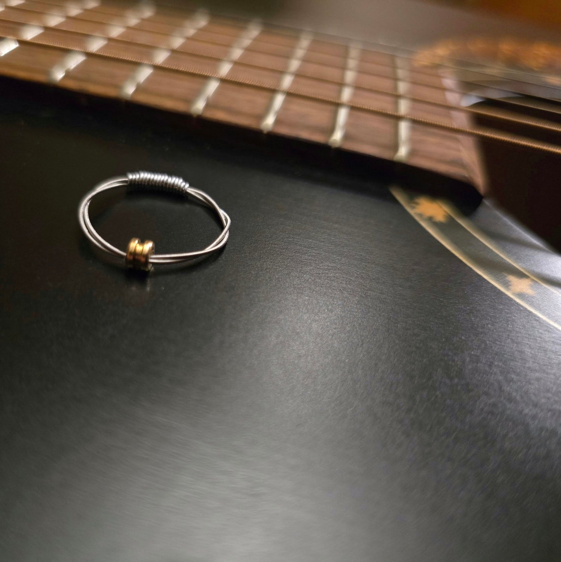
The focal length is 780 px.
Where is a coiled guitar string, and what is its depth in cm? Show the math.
Position in the image: (160, 186)
Edges: (80, 203), (230, 223)
Apparent span = √((230 − 80)² + (223 − 203)²) = 151 px
Physical span ≈ 2.4 cm
Distance from the camera = focal length × physical span / apparent span = 780 × 2.4 / 151 = 12.4 cm
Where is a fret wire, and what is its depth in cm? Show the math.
Position in the image: (402, 111)
Edges: (402, 59), (404, 161)
Apparent span = √((404 − 402)² + (161 − 59)²) = 102 px
Physical span ≈ 1.9 cm
Distance from the camera = focal length × physical span / apparent span = 780 × 1.9 / 102 = 14.5 cm
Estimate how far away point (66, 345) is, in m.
0.10
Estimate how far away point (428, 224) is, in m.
0.13
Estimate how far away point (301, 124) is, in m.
0.14
